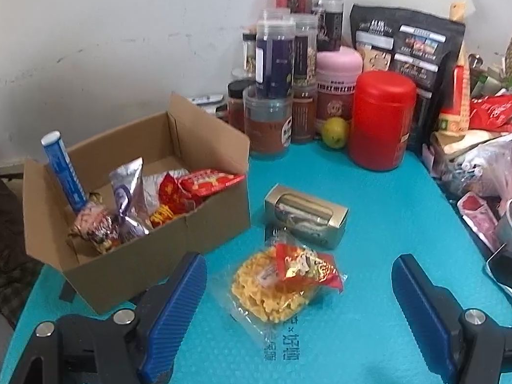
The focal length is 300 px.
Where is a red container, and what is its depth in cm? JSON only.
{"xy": [385, 96], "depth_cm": 41.9}
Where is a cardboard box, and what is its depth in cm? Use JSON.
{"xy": [180, 137], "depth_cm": 46.1}
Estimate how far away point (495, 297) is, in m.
0.287
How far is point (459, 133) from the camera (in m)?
0.446
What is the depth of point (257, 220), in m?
0.397
